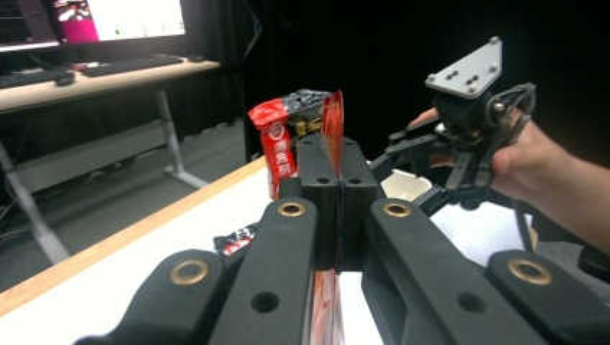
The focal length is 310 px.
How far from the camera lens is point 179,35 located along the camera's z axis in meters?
1.760

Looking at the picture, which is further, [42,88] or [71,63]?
[71,63]

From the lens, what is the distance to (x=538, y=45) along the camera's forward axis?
0.712 m

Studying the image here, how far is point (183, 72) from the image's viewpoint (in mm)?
1346

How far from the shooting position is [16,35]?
142.8 centimetres

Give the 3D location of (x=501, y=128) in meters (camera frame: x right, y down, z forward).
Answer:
(0.179, -0.040, 0.282)

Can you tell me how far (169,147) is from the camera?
190.5 cm

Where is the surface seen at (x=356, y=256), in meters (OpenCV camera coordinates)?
(0.015, 0.024, 0.091)

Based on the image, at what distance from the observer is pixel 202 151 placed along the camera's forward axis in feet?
7.851

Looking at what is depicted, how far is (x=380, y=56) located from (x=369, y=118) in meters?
0.229

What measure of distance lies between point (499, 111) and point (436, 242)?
26.2cm

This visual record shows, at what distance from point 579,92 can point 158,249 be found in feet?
2.960

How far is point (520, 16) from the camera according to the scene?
72.5 centimetres

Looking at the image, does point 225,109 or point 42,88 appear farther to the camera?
point 225,109

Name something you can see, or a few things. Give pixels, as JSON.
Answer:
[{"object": "thin orange film", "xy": [331, 125]}]

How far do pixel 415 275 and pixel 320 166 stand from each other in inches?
1.96

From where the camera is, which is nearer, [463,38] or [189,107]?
[463,38]

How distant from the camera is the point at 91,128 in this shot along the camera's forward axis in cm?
194.8
